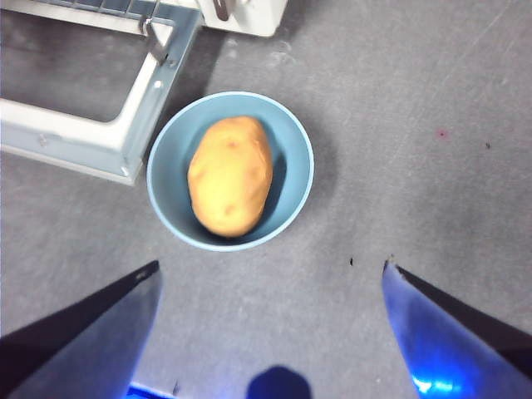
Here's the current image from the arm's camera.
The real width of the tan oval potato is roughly 6cm.
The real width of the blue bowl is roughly 12cm.
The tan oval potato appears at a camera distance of 27cm.
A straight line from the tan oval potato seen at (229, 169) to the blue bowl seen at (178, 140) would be 6cm long.
